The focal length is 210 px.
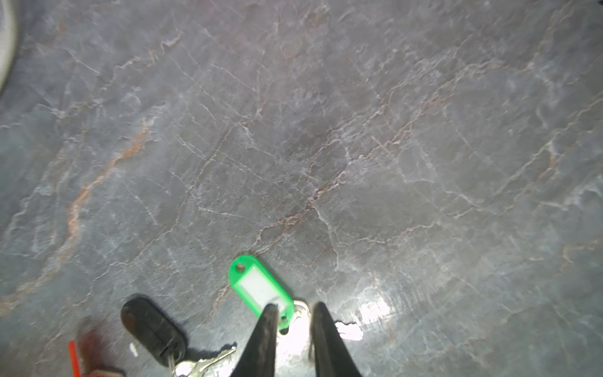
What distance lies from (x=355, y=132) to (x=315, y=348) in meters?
0.107

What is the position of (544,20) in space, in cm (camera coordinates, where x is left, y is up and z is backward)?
(-14.7, 9.1, -12.4)

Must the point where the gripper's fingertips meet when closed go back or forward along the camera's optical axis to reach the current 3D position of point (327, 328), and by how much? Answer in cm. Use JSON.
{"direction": "back", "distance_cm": 2.0}

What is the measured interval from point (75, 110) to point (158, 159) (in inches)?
2.50

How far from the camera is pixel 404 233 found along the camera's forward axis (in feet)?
0.421

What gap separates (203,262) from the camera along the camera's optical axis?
5.29 inches

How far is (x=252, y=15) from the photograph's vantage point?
13.2 centimetres

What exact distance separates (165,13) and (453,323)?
25.3 centimetres

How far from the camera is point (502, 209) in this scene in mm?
126

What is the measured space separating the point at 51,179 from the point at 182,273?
105mm

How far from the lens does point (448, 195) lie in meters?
0.127

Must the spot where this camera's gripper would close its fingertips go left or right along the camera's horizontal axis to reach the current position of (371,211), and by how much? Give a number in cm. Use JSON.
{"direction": "right", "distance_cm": 4.6}

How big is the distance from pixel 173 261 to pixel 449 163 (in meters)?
0.181

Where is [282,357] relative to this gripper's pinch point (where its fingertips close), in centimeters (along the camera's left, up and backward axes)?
(0.9, -4.9, -3.7)

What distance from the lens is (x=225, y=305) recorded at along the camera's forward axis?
0.134 meters

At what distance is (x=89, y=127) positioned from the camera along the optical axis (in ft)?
0.450

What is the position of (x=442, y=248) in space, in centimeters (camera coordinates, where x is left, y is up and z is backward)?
(-8.9, -3.4, -12.7)

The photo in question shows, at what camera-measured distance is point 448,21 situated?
0.415 ft

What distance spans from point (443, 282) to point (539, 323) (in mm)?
59

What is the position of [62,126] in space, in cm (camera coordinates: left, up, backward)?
(15.3, 3.7, -13.8)

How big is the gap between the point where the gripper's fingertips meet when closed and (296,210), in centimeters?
5.2

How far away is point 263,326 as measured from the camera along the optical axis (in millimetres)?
77
